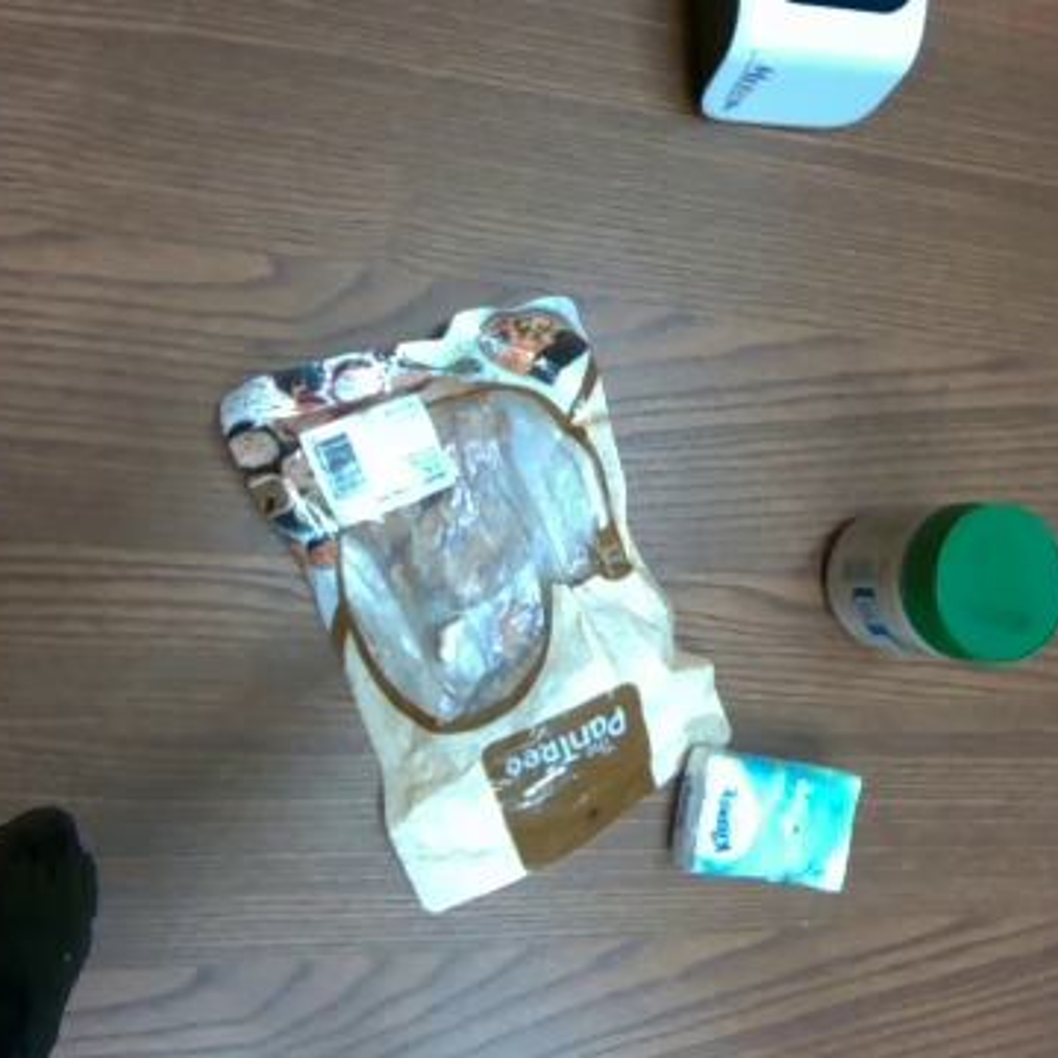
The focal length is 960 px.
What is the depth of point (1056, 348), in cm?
49.8
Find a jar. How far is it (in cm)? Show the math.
Location: (947, 577)
Edges: (946, 506), (946, 656)
Size in the image = 656 − 506 = 150 px
Real size ≈ 6.0 cm
Distance = focal length × real size ÷ size in the image = 960 × 6.0 ÷ 150 = 38.4 cm
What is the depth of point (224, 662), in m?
0.377
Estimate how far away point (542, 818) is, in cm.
39.2
